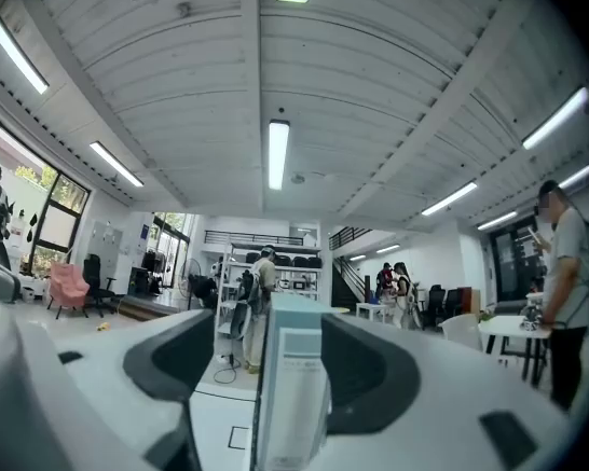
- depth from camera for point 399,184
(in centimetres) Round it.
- 278 centimetres.
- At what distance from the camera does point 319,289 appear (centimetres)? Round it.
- 326 centimetres.
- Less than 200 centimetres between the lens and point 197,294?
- No.
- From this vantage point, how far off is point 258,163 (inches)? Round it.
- 83 inches.
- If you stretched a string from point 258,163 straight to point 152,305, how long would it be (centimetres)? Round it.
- 370 centimetres.
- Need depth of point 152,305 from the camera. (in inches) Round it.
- 103 inches.
